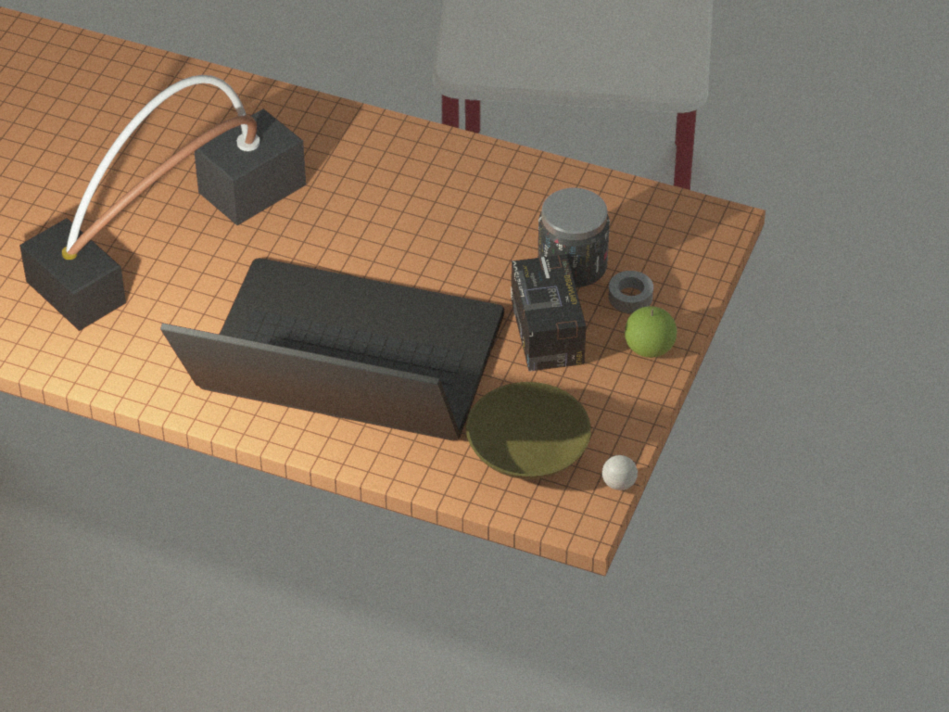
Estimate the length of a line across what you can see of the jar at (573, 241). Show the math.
Actual size ≈ 10.3 cm
Edge pixels: (572, 273), (575, 188)
Size in pixels = sqrt((575 - 572)^2 + (273 - 188)^2) = 85 px
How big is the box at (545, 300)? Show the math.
Actual size ≈ 13.7 cm
Edge pixels: (535, 258), (561, 367)
Size in pixels = sqrt((561 - 535)^2 + (367 - 258)^2) = 112 px
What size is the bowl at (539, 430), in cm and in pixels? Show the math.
Actual size ≈ 14.3 cm
Edge pixels: (466, 430), (590, 430)
Size in pixels = 590 - 466 = 124 px
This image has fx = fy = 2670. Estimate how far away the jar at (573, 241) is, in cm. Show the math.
Depth = focal length * actual size / size in pixels = 2670 * 10.3 / 85 = 323.5 cm
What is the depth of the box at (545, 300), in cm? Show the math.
Depth = focal length * actual size / size in pixels = 2670 * 13.7 / 112 = 326.6 cm
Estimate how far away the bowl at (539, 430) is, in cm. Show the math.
Depth = focal length * actual size / size in pixels = 2670 * 14.3 / 124 = 307.9 cm
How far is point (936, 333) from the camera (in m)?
4.50
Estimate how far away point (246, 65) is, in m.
4.96
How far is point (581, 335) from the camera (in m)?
3.13
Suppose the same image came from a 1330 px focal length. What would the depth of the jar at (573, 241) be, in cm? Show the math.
Depth = focal length * actual size / size in pixels = 1330 * 10.3 / 85 = 161.2 cm
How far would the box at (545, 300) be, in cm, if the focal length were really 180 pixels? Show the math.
Depth = focal length * actual size / size in pixels = 180 * 13.7 / 112 = 22.0 cm
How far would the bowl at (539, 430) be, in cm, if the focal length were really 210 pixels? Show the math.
Depth = focal length * actual size / size in pixels = 210 * 14.3 / 124 = 24.2 cm
